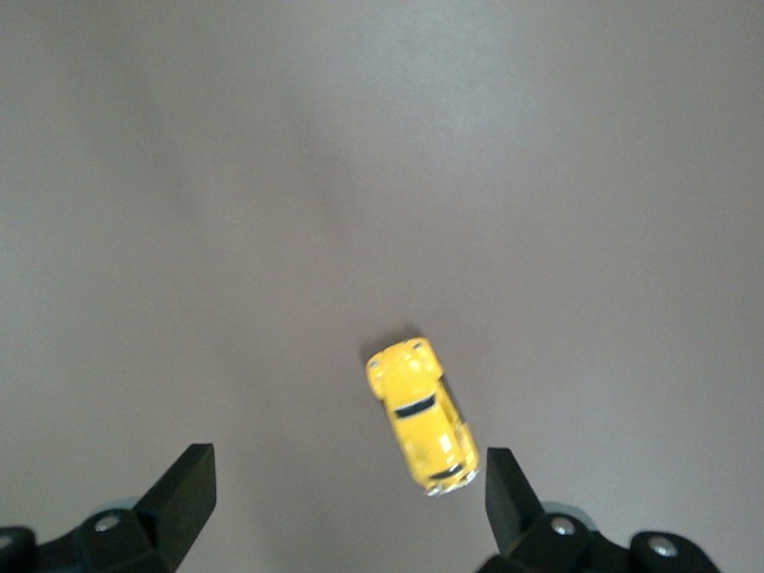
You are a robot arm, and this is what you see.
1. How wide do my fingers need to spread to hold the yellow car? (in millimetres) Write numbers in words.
forty-four millimetres
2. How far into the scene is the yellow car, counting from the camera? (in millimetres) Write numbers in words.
two hundred ninety-three millimetres
